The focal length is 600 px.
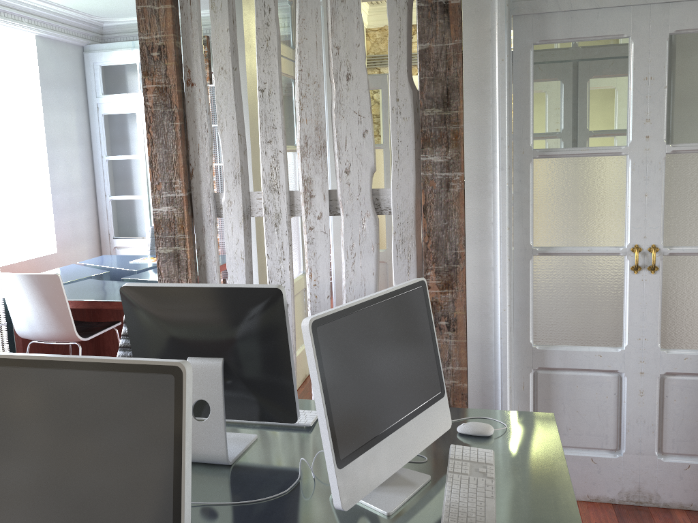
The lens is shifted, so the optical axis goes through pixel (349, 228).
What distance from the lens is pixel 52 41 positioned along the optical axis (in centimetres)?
596

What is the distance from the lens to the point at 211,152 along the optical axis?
282cm

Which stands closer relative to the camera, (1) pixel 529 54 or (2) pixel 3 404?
(2) pixel 3 404

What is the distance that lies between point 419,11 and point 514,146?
681mm

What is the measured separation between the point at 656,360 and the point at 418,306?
1465 millimetres

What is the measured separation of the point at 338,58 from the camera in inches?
103

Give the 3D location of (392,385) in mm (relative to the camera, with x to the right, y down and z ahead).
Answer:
(106, 383, 1460)

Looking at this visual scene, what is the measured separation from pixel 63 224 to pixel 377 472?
5576 millimetres

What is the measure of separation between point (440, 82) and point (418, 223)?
608mm

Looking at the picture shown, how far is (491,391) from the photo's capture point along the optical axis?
2.63m

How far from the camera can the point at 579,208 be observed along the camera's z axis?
98.7 inches

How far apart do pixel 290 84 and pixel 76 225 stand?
3.47 metres

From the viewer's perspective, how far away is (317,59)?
2647 millimetres

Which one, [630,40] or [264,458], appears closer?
[264,458]

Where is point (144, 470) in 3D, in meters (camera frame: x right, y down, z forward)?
(-0.35, 0.42, 1.03)

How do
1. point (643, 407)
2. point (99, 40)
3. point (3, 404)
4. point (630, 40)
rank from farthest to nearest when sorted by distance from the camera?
point (99, 40) → point (643, 407) → point (630, 40) → point (3, 404)

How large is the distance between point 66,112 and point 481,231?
5114 mm

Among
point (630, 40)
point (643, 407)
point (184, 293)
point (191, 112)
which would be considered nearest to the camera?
point (184, 293)

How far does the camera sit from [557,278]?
8.41ft

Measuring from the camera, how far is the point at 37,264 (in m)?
5.72

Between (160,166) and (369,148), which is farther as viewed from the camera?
(160,166)

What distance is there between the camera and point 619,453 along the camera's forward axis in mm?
2605

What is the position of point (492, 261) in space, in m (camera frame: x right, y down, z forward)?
(0.61, 0.14, 2.55)
